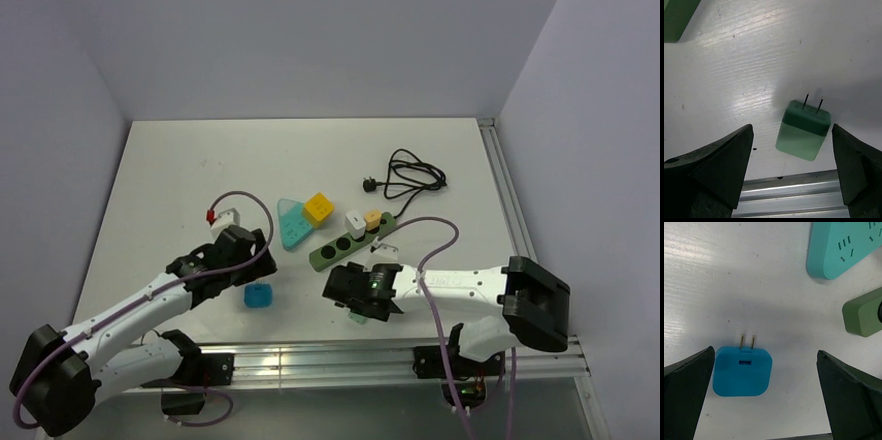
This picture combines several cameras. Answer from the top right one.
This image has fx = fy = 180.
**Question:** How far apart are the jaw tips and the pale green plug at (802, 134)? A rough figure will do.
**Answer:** 1cm

